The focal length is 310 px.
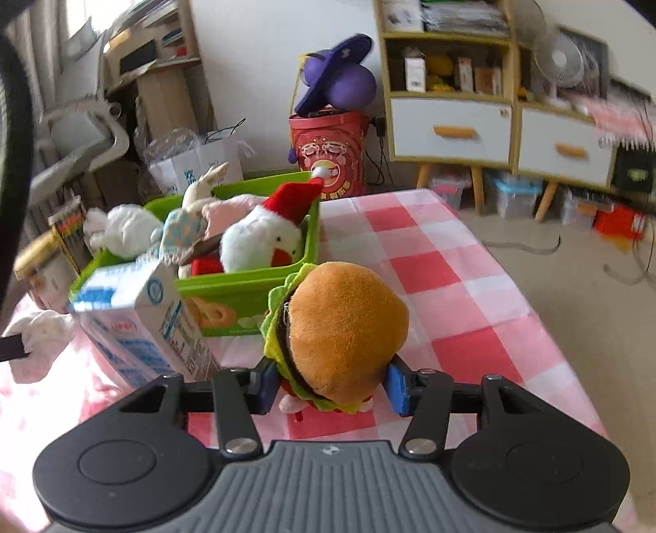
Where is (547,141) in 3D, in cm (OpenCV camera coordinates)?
(64.7, -42.8, 66.8)

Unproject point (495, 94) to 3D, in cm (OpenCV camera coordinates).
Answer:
(51.7, -59.7, 71.5)

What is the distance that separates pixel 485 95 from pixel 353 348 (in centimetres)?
91.4

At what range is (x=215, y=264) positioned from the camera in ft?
0.72

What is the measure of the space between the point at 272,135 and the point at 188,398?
4.258ft

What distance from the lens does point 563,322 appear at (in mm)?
562

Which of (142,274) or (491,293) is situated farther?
(491,293)

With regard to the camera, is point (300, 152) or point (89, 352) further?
point (300, 152)

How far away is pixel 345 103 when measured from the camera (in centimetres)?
82.5

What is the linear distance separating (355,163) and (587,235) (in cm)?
88.3

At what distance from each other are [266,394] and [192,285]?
0.439ft

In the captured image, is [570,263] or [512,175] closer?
[570,263]

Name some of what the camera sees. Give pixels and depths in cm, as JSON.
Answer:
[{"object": "plush hamburger", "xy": [340, 328], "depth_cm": 11.2}, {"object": "milk carton", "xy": [140, 320], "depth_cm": 13.7}, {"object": "red hat", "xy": [290, 200], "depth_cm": 24.5}, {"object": "bin", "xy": [246, 295], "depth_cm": 21.4}]

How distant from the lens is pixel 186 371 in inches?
6.71

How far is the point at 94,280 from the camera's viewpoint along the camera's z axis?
15.3 cm

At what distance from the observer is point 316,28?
825mm

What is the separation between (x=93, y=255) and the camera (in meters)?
0.30

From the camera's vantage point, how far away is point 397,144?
832mm
